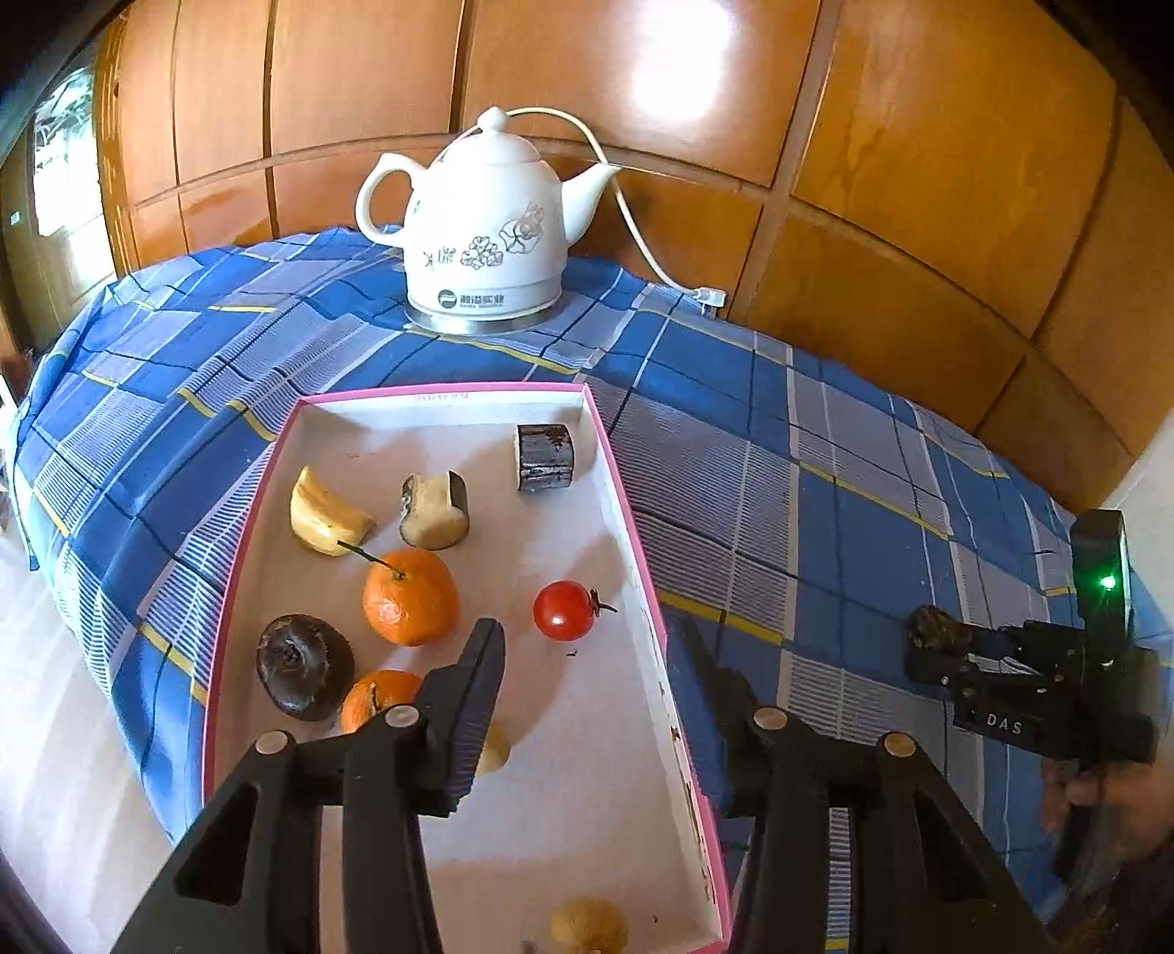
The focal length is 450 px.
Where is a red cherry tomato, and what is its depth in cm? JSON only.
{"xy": [563, 611], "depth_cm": 18.2}
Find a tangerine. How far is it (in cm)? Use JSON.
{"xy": [409, 596], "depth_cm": 16.4}
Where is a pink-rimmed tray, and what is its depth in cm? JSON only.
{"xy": [617, 500], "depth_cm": 21.9}
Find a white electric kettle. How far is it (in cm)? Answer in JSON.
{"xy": [489, 235], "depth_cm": 29.5}
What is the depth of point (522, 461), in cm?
22.7
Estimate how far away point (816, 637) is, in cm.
22.1
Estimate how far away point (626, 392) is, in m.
0.32
